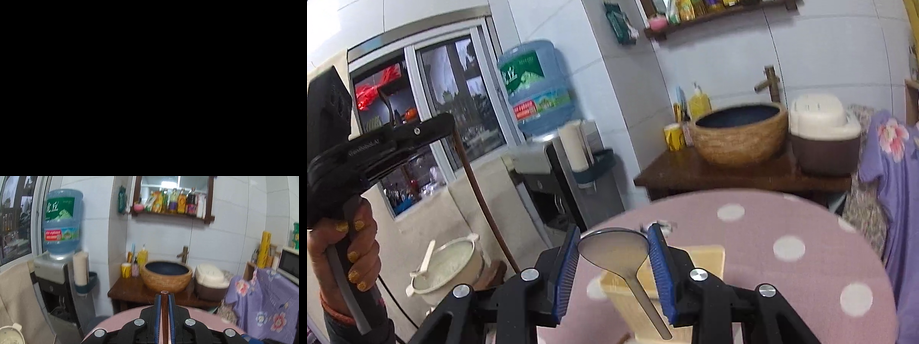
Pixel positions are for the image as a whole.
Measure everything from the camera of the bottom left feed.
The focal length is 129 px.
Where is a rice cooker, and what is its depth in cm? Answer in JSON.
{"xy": [210, 281], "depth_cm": 74.3}
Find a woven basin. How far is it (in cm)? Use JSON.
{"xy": [166, 276], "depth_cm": 79.4}
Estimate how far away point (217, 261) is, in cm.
121.2
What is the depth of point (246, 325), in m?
0.72
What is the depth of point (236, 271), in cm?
124.5
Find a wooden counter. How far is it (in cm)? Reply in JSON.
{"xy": [131, 291], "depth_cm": 84.9}
